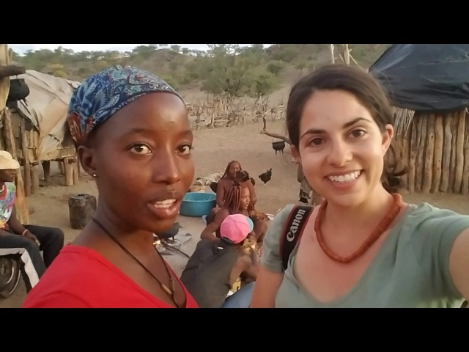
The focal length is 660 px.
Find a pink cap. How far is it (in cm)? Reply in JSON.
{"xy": [236, 228], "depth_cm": 361.9}
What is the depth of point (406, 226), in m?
2.34
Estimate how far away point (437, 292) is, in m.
2.31
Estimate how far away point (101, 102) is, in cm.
231.0
